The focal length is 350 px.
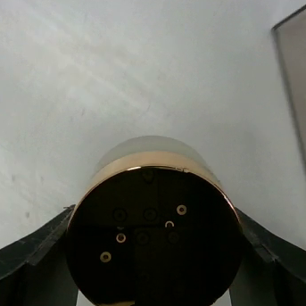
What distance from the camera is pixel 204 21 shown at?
0.23m

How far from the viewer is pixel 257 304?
0.293ft

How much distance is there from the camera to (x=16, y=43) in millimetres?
217

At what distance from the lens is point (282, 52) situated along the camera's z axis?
23.7 centimetres

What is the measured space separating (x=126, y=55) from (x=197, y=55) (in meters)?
0.05

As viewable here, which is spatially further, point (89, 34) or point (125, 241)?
point (89, 34)

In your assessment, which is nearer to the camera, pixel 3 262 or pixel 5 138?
pixel 3 262

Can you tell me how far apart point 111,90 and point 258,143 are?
105mm

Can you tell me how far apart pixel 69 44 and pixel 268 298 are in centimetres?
19.1

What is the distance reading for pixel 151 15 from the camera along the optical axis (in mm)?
225

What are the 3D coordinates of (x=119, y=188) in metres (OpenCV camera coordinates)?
(-0.010, 0.011, 0.110)

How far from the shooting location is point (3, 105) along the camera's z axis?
0.22m

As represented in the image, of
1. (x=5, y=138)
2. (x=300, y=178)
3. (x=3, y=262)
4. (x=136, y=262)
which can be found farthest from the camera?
(x=300, y=178)

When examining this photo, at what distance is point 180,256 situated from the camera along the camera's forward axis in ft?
0.36

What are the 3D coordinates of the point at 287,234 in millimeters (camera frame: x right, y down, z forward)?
(95, 57, 247)

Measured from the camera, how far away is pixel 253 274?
92 mm

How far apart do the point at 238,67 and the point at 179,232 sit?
0.512ft
